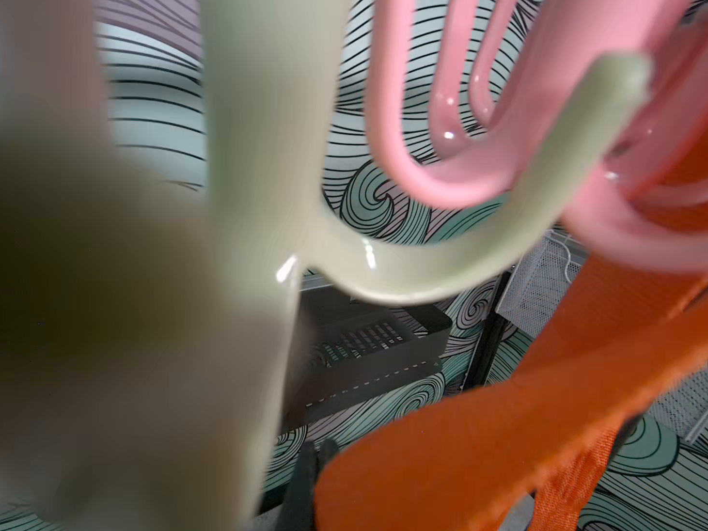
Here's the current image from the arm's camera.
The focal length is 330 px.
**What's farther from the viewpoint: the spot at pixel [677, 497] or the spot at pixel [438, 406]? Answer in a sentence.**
The spot at pixel [677, 497], it's more distant.

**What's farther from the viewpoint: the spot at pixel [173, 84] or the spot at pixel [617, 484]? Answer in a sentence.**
The spot at pixel [617, 484], it's more distant.

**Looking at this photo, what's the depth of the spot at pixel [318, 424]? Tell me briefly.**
Approximately 58.8 centimetres.

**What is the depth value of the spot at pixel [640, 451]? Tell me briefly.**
Approximately 56.8 centimetres.

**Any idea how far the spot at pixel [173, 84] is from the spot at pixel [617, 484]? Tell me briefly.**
Best guess: 84.1 centimetres.

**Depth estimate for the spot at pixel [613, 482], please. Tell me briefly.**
Depth: 60.0 centimetres.

